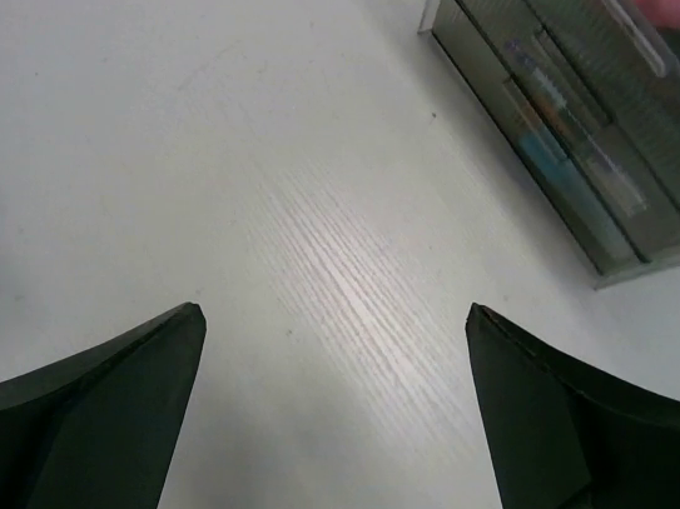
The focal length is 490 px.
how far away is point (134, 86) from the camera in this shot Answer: about 38.4 centimetres
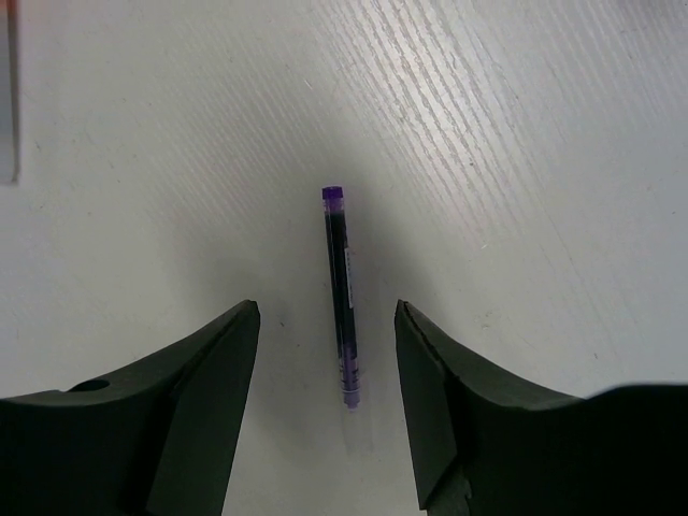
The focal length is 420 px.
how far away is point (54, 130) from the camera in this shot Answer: about 19.9 centimetres
